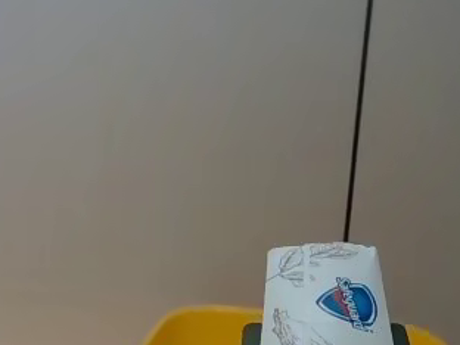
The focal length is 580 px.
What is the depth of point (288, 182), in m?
0.439
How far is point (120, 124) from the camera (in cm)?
41.8
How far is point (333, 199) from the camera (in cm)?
44.5
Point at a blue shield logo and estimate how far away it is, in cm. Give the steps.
Location: (350, 304)
Opposite edges: (329, 290), (376, 315)
Size in pixels = sqrt((376 - 329)^2 + (315 - 290)^2) = 53 px
True size ≈ 1.4 cm
Distance from the camera = focal length * true size / size in pixels = 580 * 1.4 / 53 = 15.3 cm
